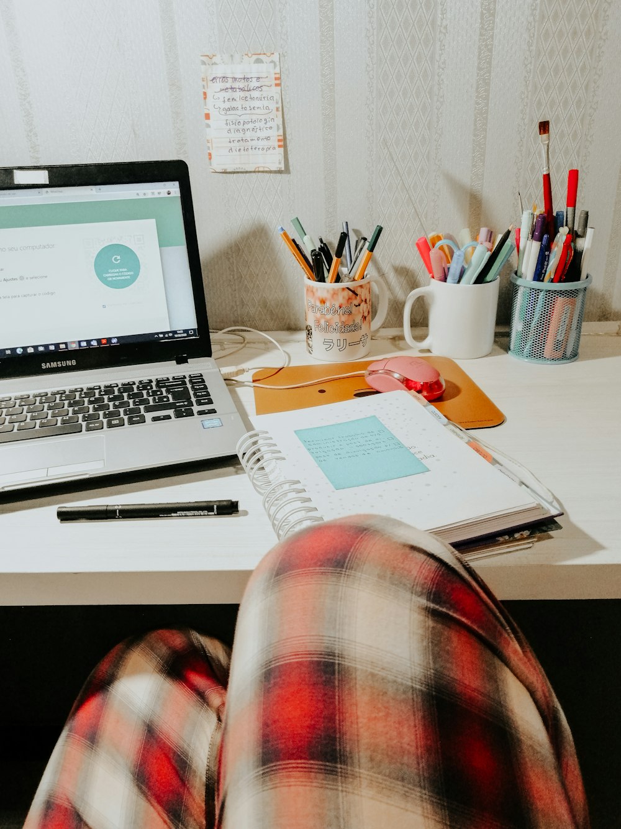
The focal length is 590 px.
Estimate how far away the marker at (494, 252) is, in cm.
83.6
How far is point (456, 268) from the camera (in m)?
0.85
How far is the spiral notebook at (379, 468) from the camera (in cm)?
57.1
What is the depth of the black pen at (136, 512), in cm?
55.9
